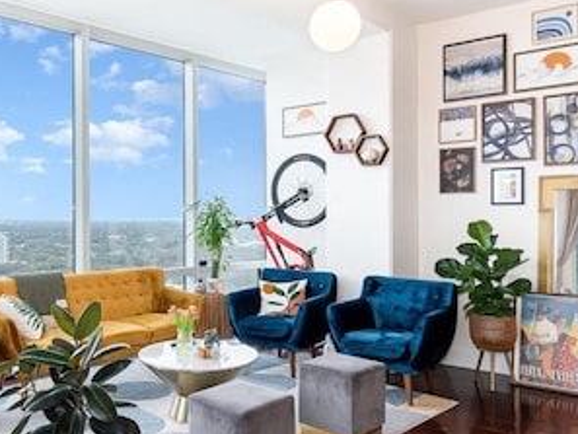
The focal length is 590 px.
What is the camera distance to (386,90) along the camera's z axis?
18.6ft

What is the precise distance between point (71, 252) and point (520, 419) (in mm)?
4108

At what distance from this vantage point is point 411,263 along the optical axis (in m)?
5.94

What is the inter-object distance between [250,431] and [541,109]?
392 cm

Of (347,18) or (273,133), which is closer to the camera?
(347,18)

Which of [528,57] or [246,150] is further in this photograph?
[246,150]

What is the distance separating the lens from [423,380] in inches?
202

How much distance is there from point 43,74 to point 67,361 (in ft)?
13.1

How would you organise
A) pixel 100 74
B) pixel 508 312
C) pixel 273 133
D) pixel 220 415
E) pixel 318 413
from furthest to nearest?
pixel 273 133, pixel 100 74, pixel 508 312, pixel 318 413, pixel 220 415

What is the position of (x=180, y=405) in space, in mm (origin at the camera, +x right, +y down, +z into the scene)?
(-752, 1296, 3901)

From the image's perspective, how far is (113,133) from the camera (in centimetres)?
607

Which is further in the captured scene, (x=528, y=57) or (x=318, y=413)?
(x=528, y=57)

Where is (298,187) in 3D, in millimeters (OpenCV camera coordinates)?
(74, -315, 6923)

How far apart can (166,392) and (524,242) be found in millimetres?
3309

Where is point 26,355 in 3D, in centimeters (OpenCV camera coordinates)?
(-109, 57, 230)

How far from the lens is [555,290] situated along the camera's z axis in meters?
5.26

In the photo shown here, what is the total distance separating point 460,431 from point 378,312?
139 cm

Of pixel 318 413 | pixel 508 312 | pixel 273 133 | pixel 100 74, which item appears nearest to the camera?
pixel 318 413

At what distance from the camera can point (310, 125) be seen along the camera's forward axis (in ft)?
22.5

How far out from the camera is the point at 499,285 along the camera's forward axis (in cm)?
521

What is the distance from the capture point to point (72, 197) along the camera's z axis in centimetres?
564

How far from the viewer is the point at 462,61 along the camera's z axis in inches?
228

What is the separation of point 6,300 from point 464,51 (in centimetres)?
451
